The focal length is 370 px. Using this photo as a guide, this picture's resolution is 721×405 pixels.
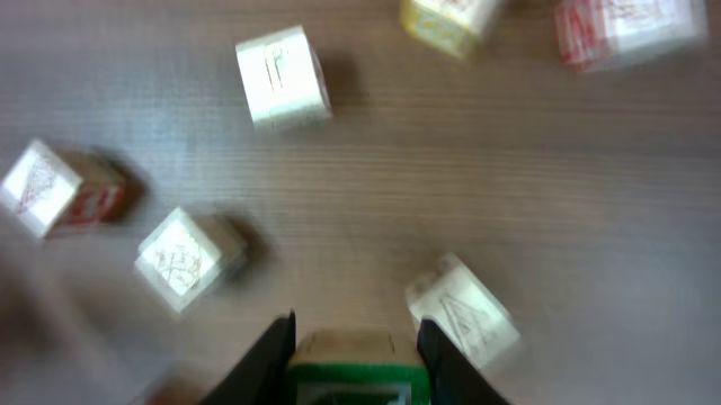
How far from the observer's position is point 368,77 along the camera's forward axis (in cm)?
17.8

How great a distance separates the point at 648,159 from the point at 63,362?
0.321 m

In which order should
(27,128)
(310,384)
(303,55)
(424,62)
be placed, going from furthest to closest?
(27,128) > (424,62) > (303,55) > (310,384)

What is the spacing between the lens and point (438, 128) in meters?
0.177

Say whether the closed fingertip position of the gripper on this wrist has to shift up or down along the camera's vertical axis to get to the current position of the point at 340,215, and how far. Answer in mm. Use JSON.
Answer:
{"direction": "up", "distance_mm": 28}

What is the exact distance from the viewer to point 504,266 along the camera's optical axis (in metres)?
0.178

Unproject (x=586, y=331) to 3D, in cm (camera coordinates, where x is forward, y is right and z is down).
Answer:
(17.6, 11.1, 6.3)

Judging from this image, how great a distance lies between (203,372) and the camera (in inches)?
7.65

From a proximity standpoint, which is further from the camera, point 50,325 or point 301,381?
point 50,325

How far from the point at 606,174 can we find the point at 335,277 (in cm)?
13.9

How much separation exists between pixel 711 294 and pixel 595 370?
6.4 cm

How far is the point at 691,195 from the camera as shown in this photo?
0.553 ft

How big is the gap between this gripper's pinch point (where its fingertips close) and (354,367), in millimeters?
24

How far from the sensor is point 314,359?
0.073 metres

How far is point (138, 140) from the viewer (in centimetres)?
19.1

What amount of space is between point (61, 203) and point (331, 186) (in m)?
0.123

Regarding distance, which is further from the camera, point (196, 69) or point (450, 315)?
point (196, 69)

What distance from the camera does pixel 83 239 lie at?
0.196 metres

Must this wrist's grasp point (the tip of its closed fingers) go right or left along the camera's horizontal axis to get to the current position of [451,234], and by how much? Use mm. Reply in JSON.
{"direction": "right", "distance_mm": 46}

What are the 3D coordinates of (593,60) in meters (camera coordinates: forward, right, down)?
(0.162, 0.106, -0.063)

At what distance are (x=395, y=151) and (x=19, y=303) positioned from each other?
0.734ft

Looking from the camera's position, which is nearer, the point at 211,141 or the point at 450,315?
the point at 450,315

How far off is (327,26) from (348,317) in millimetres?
146

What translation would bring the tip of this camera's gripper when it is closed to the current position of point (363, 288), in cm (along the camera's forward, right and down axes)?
(8.9, 0.3, 0.9)

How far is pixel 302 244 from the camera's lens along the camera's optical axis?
186 mm

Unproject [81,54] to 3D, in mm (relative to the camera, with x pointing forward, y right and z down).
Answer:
(191, -145, -78)

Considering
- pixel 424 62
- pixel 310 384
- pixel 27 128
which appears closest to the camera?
pixel 310 384
